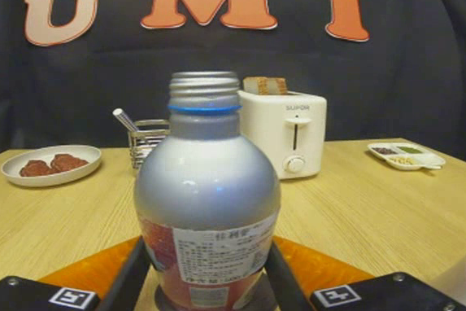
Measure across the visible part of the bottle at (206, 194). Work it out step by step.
Actual size ≈ 5.8 cm
Edges: (134, 194), (279, 194)
Size in the image = 279 - 134 = 145 px
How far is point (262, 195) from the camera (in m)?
0.097
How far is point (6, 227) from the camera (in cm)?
26.5
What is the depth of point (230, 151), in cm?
9.9
